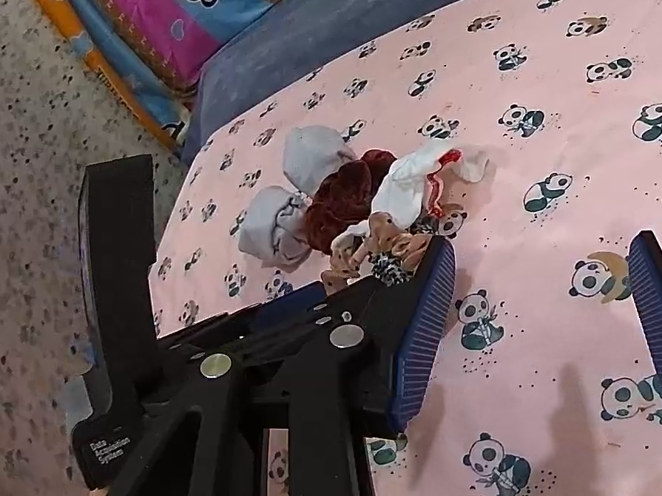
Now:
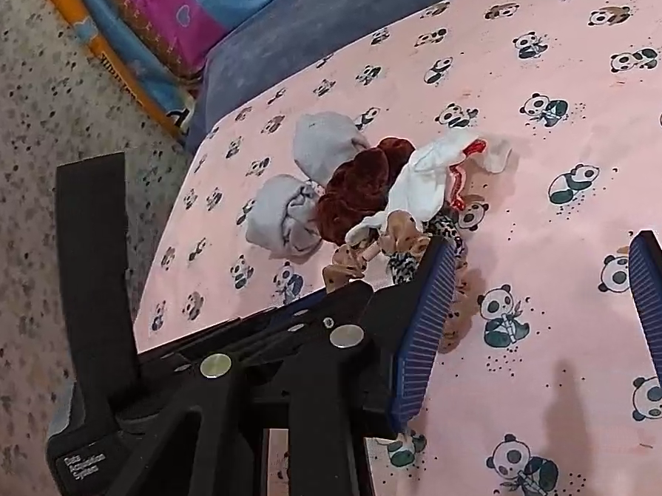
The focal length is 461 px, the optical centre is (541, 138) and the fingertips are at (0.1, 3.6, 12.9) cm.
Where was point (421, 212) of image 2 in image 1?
[400, 219]
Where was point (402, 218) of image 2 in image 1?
[382, 219]
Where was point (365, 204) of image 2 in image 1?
[350, 214]
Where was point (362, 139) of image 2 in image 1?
[349, 151]
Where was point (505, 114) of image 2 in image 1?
[484, 125]
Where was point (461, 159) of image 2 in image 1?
[437, 168]
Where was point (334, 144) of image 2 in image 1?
[322, 156]
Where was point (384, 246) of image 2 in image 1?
[372, 246]
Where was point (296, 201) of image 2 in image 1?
[286, 211]
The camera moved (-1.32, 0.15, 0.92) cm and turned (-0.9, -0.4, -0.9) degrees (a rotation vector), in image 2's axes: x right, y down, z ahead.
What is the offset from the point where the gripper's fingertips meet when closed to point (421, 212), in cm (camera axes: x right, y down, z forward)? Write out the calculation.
Same point in image 1: (400, 219)
Lens distortion: too large to triangulate
Depth by eye ≈ 23.5 cm
Right of the camera ≈ -6.3 cm
Down from the camera ≈ 3.9 cm
From the fingertips = (right, down, depth) - fingertips = (-6.3, 3.9, 23.5) - (0.1, 3.6, 12.9) = (-6.4, 0.3, 10.6) cm
Would closing now pinch that exact spot? no
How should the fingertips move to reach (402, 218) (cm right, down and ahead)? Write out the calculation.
Same point in image 1: (382, 219)
Lens distortion: too large to triangulate
Depth by eye ≈ 22.2 cm
Right of the camera ≈ -7.0 cm
Down from the camera ≈ 4.0 cm
From the fingertips = (right, down, depth) - fingertips = (-7.0, 4.0, 22.2) - (0.1, 3.6, 12.9) = (-7.1, 0.4, 9.3) cm
Would closing now pinch that exact spot? no
